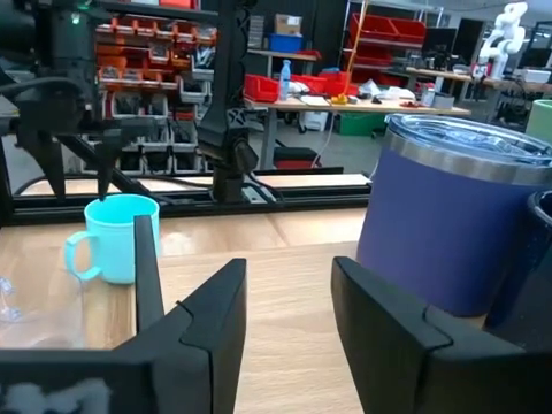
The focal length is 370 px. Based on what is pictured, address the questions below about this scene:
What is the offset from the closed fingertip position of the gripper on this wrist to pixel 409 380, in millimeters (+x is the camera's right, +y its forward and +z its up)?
(19, -45, -10)

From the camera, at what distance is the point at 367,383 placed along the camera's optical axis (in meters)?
0.08

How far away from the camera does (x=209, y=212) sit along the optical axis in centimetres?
64.4

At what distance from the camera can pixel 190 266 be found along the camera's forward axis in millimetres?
256

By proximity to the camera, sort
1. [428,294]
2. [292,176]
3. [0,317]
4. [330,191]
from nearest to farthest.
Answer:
[428,294], [0,317], [330,191], [292,176]

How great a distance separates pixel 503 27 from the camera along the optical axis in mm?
3045

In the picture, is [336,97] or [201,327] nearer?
[201,327]

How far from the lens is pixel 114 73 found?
1.98 metres

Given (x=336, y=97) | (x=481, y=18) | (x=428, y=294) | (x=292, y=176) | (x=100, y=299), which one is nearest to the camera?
(x=428, y=294)

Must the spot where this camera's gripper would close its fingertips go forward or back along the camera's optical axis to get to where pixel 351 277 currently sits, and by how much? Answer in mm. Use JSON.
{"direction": "back", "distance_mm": 20}

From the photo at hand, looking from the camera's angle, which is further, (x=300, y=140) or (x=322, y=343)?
(x=300, y=140)

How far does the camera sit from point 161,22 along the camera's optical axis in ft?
6.29

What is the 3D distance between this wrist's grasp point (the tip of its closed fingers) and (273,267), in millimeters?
160

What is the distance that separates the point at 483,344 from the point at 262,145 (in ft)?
9.22

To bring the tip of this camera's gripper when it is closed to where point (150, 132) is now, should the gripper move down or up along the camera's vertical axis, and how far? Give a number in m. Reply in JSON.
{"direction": "up", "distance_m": 0.102}

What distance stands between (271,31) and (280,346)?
464.3 cm

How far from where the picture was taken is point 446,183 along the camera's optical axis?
0.21m

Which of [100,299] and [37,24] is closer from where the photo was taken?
[37,24]

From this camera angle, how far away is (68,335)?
0.35 meters

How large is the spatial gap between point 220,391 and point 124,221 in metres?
0.44

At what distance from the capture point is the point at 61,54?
13.96 inches

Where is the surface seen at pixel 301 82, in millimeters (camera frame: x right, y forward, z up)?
(170, 2527, 841)

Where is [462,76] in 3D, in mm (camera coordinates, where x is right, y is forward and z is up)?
(1683, 3460, 1179)

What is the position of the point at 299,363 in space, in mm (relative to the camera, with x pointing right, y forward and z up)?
(12, 191, -81)

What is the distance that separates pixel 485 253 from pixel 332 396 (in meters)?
0.12

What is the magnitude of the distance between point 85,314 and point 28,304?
0.230ft

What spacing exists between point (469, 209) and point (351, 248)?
0.11 m
